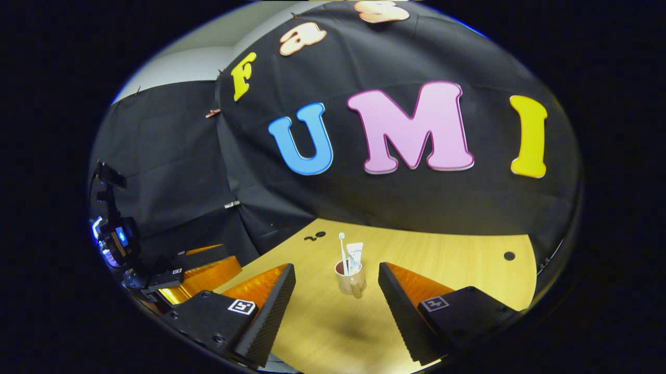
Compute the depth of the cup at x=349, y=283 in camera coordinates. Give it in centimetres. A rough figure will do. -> Close to 39 cm.
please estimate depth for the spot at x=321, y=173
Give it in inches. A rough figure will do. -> I'd say 28 in.
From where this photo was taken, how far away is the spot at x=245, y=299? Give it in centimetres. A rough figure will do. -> It's about 7 cm away.
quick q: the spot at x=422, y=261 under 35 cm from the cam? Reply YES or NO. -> NO
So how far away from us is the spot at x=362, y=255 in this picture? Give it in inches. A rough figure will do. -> It's roughly 23 in from the lens.
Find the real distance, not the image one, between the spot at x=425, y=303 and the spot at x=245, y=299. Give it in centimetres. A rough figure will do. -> Just about 11 cm.
